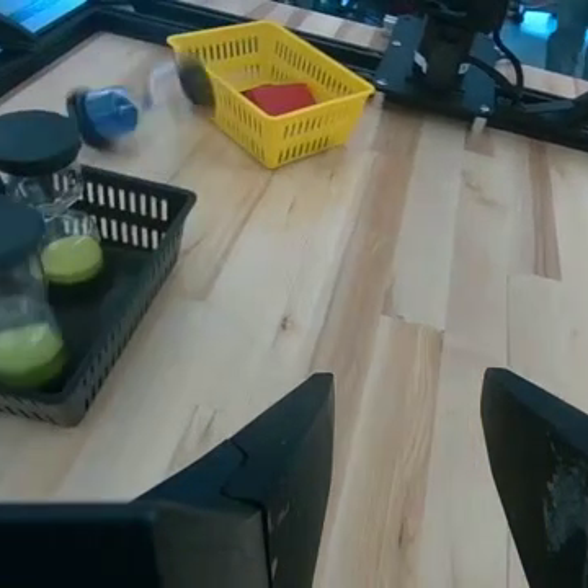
[request] Could you tell me the width of the yellow bin?
A: 16.8 cm
B: 8.6 cm
[reply] A
[request] Quick one: depth of the red block seen at (x=281, y=98)?
A: 89.3 cm
B: 47.3 cm
[reply] B
